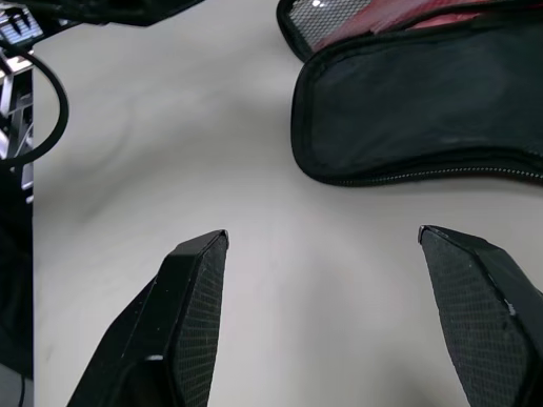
**Let me know the depth of the spot at column 121, row 226.**
22.7 cm

**distance camera the spot at column 430, row 245**
10.0 cm

**What's the extra depth of the spot at column 62, row 164 beyond the spot at column 228, row 179?**
5.0 cm

**camera to the spot at column 128, row 138 distance pls**
28.2 cm

**Depth to the spot at column 293, row 87, please.**
27.4 cm

**what is distance of the spot at column 360, row 146 to the camera**
20.7 cm

